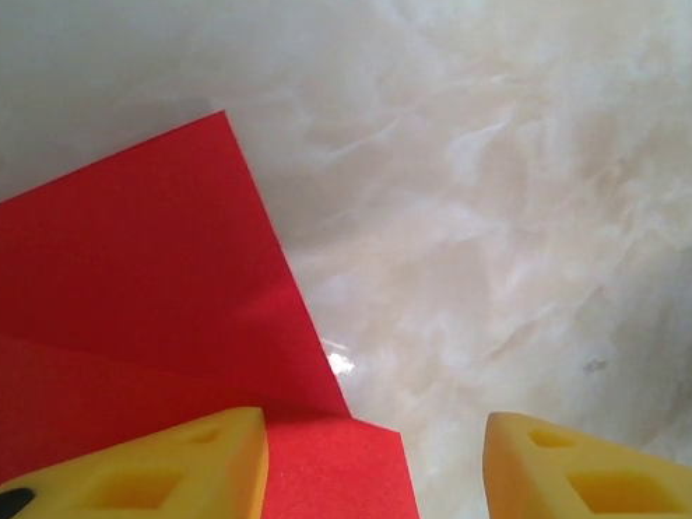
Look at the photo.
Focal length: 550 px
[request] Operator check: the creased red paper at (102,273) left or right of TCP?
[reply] left
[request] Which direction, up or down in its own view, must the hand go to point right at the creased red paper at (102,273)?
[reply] up
